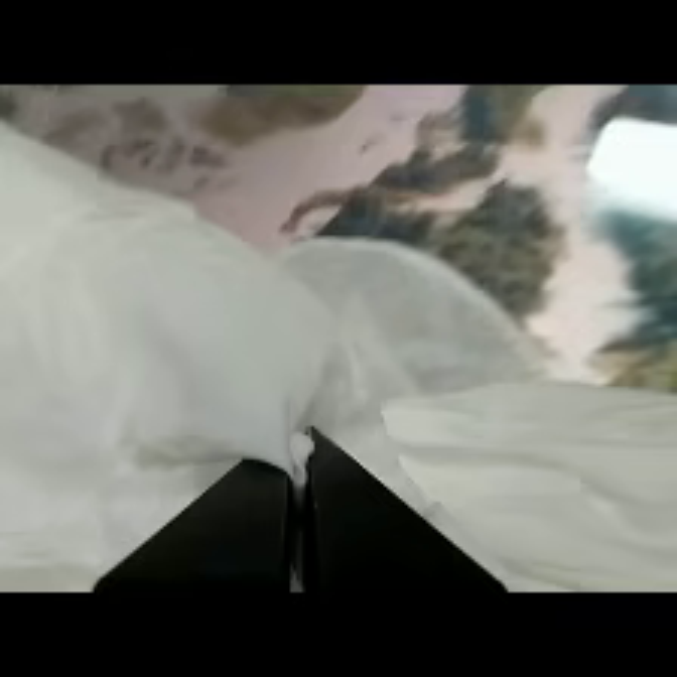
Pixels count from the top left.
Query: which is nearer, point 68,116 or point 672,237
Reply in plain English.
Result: Point 672,237 is in front.
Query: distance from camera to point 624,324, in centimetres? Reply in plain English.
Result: 33 cm, roughly.
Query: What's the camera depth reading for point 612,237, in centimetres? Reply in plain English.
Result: The camera is 33 cm from point 612,237.
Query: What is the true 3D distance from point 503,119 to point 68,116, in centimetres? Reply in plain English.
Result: Around 30 cm, point to point.
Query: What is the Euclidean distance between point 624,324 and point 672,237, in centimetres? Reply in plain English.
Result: Just about 5 cm.
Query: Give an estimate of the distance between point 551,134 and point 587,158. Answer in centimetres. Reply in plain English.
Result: The distance is about 2 cm.
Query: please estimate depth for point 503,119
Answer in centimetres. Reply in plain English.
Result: That's 36 cm.
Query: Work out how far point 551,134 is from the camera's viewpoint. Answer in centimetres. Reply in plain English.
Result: Somewhere near 35 cm.
